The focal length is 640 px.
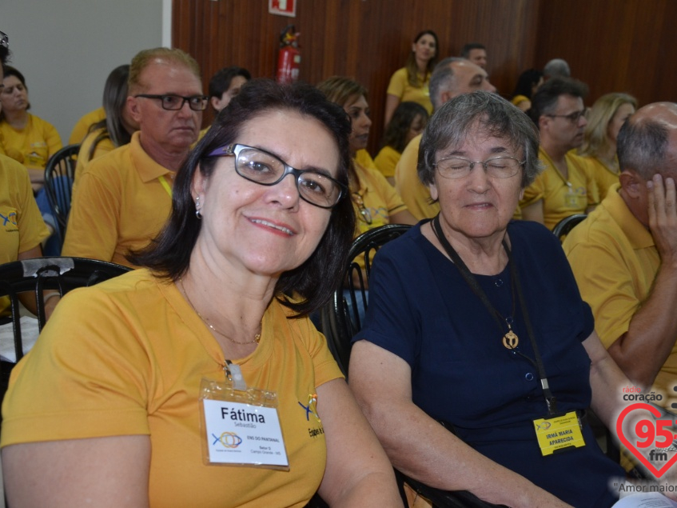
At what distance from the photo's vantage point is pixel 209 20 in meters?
5.61

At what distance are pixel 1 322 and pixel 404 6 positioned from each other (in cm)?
667

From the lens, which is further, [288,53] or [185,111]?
[288,53]

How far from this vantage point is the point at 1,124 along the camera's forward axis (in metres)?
5.00

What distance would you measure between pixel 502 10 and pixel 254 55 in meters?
4.35

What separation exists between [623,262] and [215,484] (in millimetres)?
1567

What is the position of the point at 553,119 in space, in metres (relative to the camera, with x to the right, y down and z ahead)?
(1.44, -0.90, 4.27)

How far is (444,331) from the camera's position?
5.34 feet

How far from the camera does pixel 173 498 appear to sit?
42.2 inches

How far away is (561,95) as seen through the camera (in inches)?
170

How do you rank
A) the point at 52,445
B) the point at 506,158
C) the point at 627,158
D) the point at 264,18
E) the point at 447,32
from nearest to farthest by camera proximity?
the point at 52,445 < the point at 506,158 < the point at 627,158 < the point at 264,18 < the point at 447,32

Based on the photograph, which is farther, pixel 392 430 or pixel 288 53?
pixel 288 53

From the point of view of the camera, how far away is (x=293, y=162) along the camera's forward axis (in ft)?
4.23

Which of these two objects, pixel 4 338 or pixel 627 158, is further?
pixel 627 158

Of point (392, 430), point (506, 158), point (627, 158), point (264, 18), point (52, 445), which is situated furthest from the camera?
point (264, 18)

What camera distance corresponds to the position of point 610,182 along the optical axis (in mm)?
4823

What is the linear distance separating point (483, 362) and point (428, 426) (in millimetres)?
235

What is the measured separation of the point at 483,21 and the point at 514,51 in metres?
0.91

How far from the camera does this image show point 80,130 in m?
4.86

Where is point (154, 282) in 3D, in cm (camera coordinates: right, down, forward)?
(-35, 5, 124)

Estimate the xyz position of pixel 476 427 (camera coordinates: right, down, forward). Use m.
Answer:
(0.35, 0.44, 1.62)

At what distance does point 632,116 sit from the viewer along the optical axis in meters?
2.28

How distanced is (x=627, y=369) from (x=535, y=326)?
46cm
